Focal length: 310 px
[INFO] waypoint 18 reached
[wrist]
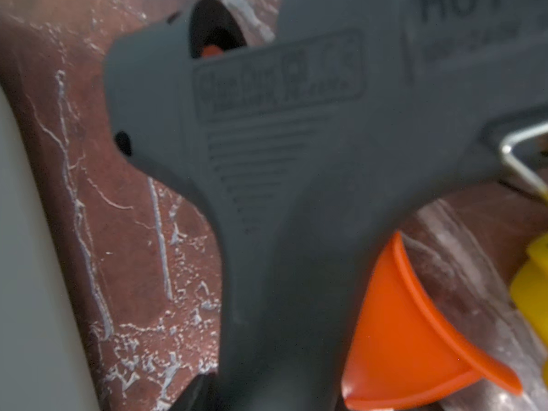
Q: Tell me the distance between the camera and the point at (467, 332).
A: 84 mm
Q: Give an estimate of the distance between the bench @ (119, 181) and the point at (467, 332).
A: 132 mm
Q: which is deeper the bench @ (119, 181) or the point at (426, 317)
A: The bench @ (119, 181)
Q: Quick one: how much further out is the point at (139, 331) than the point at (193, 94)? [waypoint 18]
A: 70 mm
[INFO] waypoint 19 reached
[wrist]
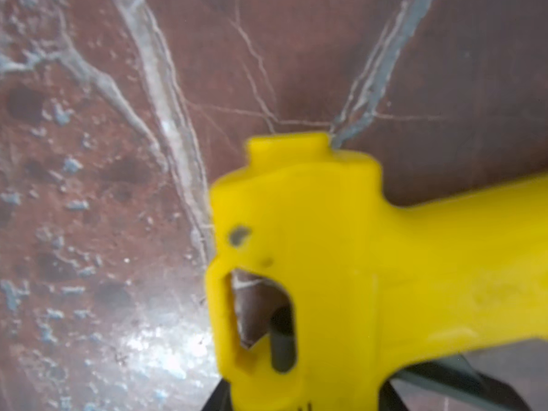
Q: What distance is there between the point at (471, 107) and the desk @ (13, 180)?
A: 122 mm
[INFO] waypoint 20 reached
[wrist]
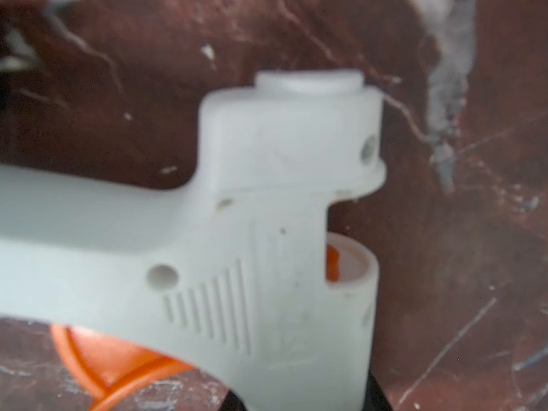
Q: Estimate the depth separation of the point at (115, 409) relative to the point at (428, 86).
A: 47 mm
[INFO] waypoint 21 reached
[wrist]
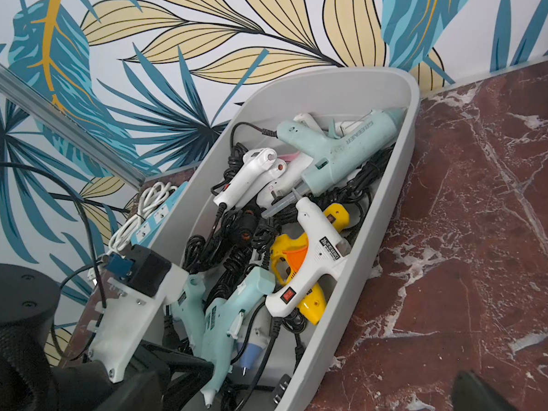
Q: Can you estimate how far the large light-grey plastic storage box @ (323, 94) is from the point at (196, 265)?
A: 325 mm
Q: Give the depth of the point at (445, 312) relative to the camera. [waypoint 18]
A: 85 mm
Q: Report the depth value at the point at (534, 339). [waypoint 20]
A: 83 mm
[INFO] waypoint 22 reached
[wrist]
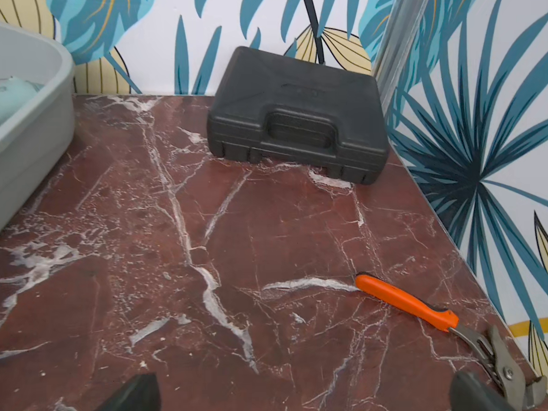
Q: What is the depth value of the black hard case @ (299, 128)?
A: 403 mm
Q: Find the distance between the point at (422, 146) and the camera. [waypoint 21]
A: 427 mm
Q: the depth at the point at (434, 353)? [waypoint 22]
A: 292 mm
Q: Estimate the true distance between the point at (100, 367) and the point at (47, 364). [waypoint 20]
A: 29 mm
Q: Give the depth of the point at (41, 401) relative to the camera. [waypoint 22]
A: 242 mm
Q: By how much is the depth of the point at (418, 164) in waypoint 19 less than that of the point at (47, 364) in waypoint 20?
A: 25 mm
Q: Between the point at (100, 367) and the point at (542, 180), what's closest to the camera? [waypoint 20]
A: The point at (542, 180)
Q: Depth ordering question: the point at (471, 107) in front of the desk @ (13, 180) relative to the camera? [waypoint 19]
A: Yes
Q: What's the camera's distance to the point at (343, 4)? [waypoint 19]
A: 71 mm
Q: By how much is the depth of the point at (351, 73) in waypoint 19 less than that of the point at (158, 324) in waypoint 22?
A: 213 mm
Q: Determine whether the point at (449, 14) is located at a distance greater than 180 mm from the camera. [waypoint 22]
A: Yes
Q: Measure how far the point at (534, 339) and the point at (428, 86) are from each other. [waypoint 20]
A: 78 mm
